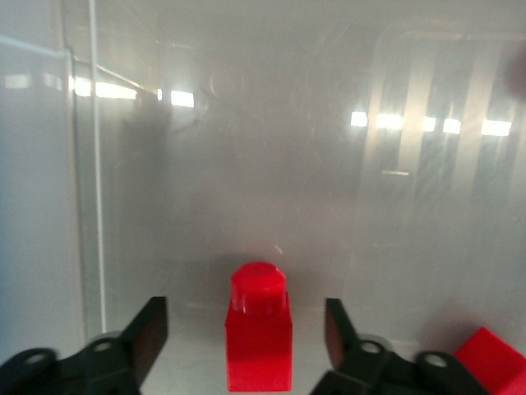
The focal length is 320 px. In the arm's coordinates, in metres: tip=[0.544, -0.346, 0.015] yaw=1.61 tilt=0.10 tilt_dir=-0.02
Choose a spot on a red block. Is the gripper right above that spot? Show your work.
Red block: pixel (259, 346)
Where the gripper would land: (245, 321)
Error right in the image ~ 0.008 m
Error up in the image ~ 0.001 m
Image right, in the arm's axes = (cos(yaw), sin(yaw)) = (cos(1.61), sin(1.61)) = (-0.039, 0.999)
Image up, in the arm's axes = (-sin(yaw), cos(yaw)) = (-0.999, -0.039)
Move = error right * image right + error up * image up = 0.008 * (-0.039, 0.999) + 0.001 * (-0.999, -0.039) = (-0.001, 0.008) m
Goal = tip + move = (0.544, -0.346) + (-0.001, 0.008) = (0.543, -0.338) m
Length of the move = sqrt((-0.001)**2 + 0.008**2) = 0.008 m
Lined up (within 0.02 m)? 0.008 < 0.02, so yes
